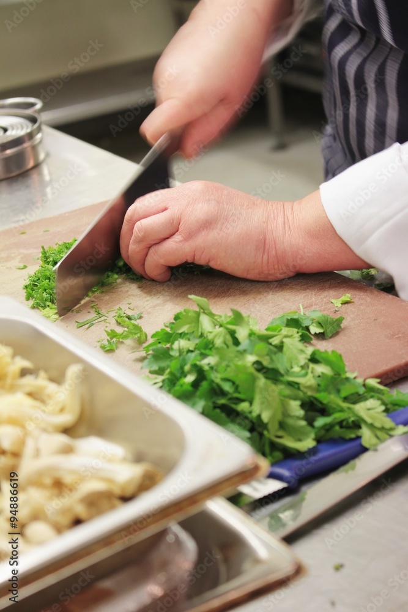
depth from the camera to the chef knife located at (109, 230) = 30.1 inches
